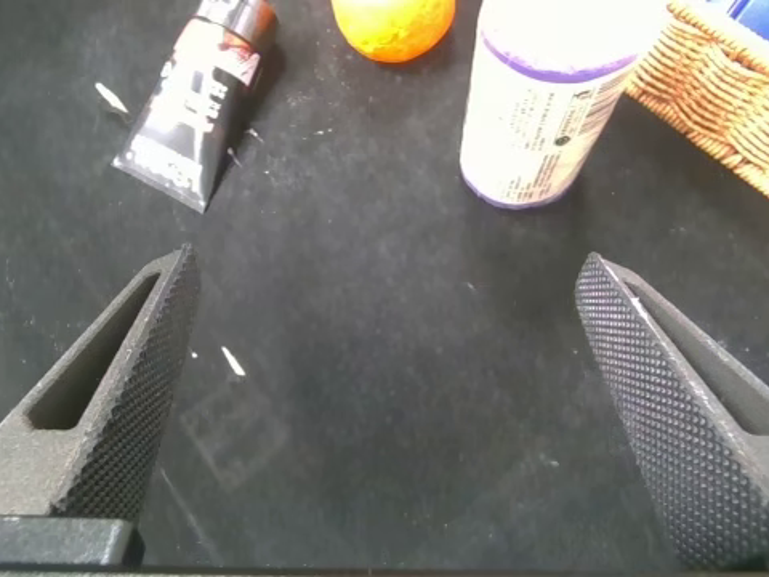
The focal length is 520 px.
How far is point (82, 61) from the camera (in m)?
0.366
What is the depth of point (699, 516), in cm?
7.7
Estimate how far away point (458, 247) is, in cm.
28.5
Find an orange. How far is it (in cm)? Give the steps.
Location: (393, 29)
Edge pixels: (342, 31), (446, 31)
Size in pixels = 446 - 342 = 104 px
True size: about 6.0 cm
Distance from the camera = focal length * true size / size in pixels = 520 * 6.0 / 104 = 30.0 cm
